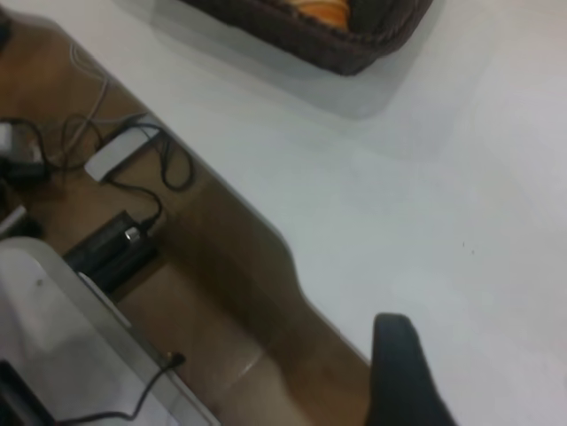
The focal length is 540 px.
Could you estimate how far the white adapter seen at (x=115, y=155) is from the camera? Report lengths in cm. I'd say 137.7cm.
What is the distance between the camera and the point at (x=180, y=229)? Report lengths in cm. It's about 128.7cm away.
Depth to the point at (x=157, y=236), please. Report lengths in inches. Somewhere near 50.4in.
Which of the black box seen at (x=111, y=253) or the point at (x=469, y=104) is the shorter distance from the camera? Looks like the point at (x=469, y=104).
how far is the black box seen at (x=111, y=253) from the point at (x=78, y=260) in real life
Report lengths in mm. Roughly 70mm.
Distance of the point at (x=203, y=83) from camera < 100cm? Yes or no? Yes.
